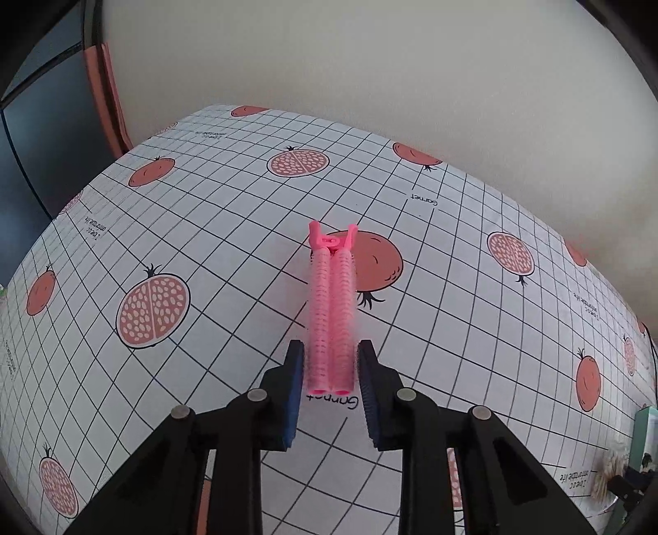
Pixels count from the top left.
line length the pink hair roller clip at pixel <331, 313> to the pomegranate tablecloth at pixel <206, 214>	16.4 centimeters.
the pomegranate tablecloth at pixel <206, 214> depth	21.1 centimeters.
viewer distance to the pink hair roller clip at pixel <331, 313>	12.4 centimeters.
